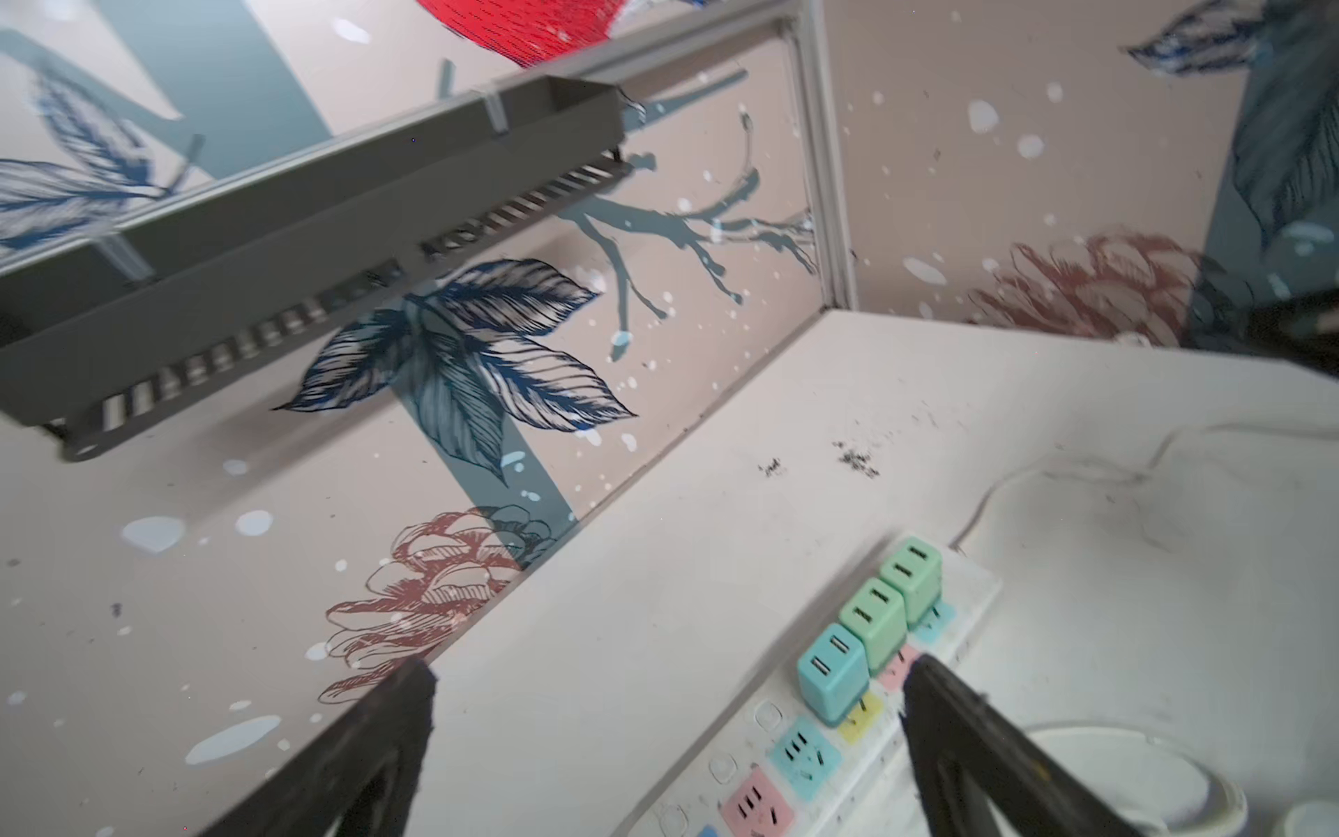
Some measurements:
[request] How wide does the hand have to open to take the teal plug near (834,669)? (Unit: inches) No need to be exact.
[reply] 2 in
